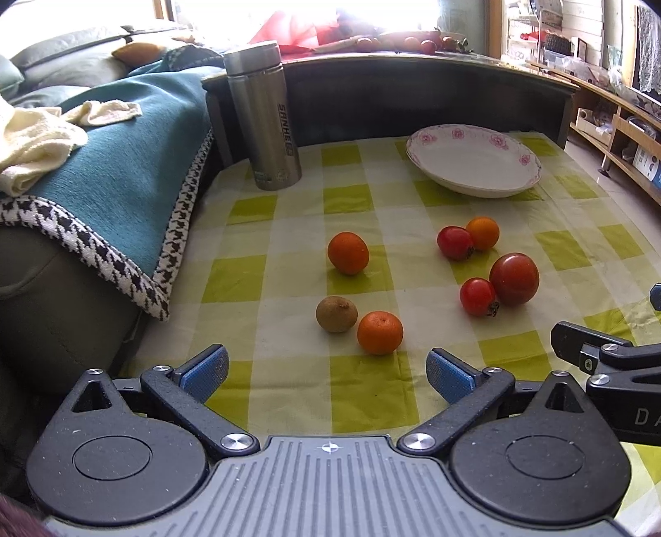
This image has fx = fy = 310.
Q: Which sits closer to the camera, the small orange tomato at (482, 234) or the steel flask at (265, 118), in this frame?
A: It looks like the small orange tomato is nearer.
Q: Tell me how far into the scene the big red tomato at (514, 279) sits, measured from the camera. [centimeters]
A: Depth: 20.6 cm.
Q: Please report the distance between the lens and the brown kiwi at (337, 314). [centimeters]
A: I'd estimate 21.5 cm.
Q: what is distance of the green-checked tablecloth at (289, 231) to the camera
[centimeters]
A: Around 31.5 cm.
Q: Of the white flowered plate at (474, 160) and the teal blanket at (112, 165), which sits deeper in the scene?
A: Looks like the white flowered plate.
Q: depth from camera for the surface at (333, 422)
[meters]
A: The depth is 0.182 m.
